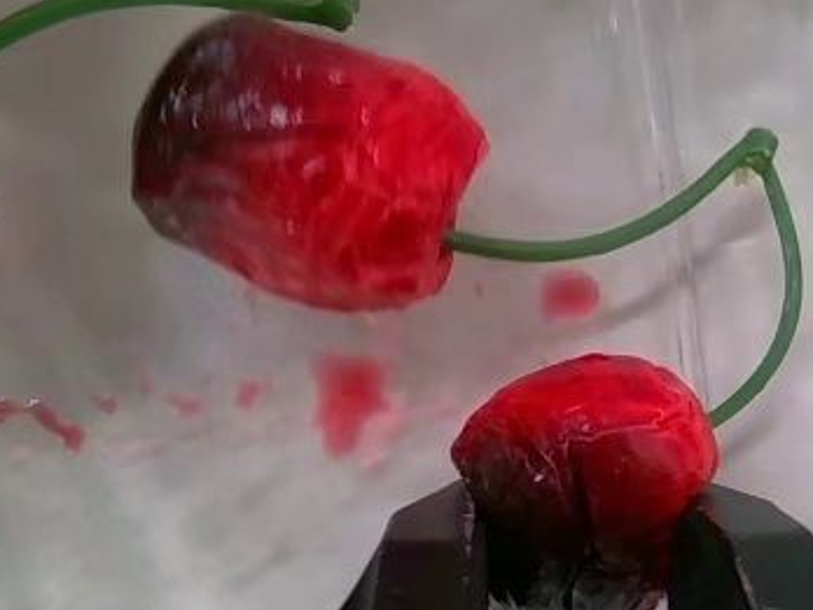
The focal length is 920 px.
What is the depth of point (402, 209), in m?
0.090
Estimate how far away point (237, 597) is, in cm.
12.6
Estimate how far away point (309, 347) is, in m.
0.120
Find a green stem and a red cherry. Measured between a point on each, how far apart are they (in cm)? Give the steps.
Green stem: at (321, 8), depth ≈ 9.9 cm
Red cherry: at (300, 160), depth ≈ 8.7 cm
Difference in the image plane ≈ 2.0 cm
Depth difference = 9.9 − 8.7 = 1.2 cm
Total distance = √(difference in the image plane² + depth difference²) = √(2.0² + 1.2²) = 2.3 cm
